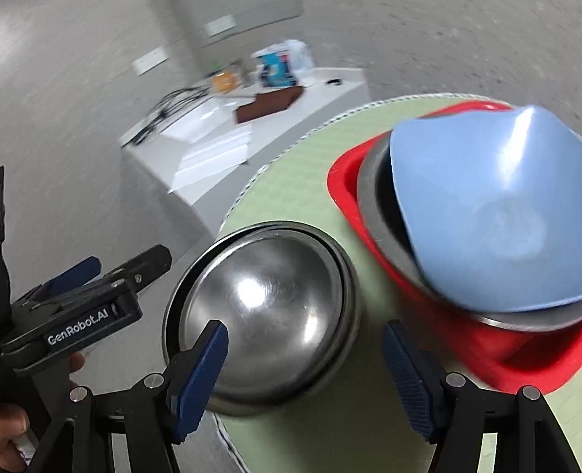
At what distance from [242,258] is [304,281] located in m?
0.05

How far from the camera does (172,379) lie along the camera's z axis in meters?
0.07

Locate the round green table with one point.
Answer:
(300, 188)

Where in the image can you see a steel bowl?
(270,311)

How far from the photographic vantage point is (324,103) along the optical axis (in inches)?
26.20

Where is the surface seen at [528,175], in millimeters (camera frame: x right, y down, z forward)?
(194, -55, 165)

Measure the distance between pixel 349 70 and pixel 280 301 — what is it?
77.3 centimetres

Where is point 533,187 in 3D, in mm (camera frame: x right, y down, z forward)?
(195, -44, 161)

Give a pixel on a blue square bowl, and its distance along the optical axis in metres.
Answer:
(508, 215), 0.167 metres

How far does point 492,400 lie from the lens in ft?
0.19

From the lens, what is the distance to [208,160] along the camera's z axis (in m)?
0.65

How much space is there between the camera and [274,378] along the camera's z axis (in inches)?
5.54

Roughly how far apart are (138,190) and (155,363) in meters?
0.97

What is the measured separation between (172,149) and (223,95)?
0.43m

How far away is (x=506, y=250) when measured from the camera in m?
0.15

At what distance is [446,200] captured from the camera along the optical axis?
0.18 m

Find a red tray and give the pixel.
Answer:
[531, 352]

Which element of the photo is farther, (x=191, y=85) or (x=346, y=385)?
(x=191, y=85)

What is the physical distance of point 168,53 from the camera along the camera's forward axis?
1164 mm

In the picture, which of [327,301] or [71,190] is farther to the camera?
[71,190]

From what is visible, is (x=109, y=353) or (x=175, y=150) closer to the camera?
(x=175, y=150)
